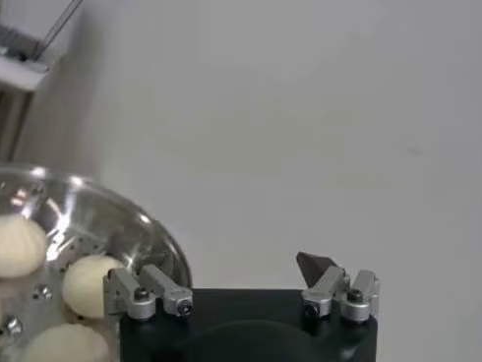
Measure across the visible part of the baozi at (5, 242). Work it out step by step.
Physical span ≈ 7.1 cm
Endpoints: (5, 214), (5, 278)
Apparent span = 278 - 214 = 64 px
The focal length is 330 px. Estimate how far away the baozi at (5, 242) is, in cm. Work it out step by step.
Distance from the camera = focal length * physical span / apparent span = 330 * 7.1 / 64 = 36.6 cm
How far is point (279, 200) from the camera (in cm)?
51.5
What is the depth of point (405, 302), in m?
0.364
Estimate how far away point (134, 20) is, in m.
0.911
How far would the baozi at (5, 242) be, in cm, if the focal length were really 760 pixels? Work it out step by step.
Distance from the camera = focal length * physical span / apparent span = 760 * 7.1 / 64 = 84.3 cm
